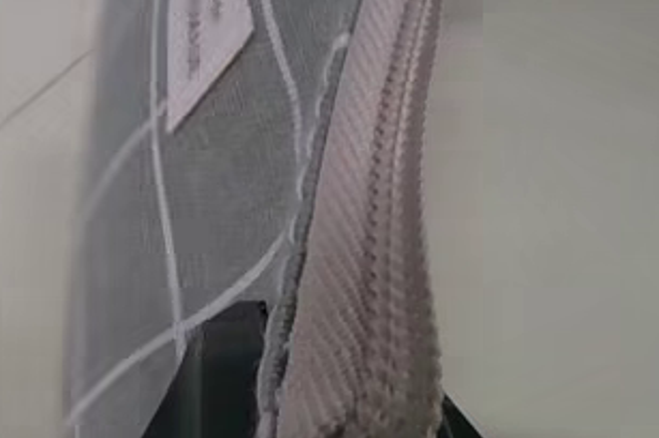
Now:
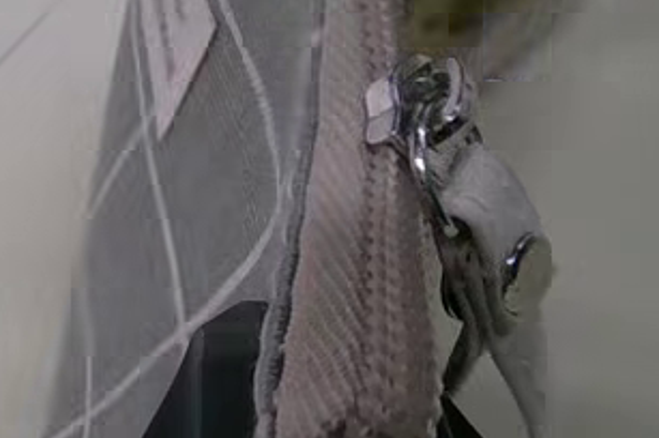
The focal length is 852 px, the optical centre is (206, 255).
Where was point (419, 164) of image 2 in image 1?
moved
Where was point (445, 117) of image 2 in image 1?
moved
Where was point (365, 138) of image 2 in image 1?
moved
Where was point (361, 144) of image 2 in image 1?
moved
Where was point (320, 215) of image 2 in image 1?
moved
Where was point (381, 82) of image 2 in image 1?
moved
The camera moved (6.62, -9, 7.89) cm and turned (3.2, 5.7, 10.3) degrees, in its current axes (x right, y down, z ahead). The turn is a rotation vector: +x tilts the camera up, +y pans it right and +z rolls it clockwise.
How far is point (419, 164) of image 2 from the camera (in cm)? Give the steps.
Match in image 1: it moved, so can't triangulate
Depth ~ 7.1 cm
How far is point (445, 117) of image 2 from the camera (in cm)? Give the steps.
Match in image 1: it moved, so can't triangulate
Depth ~ 7.2 cm
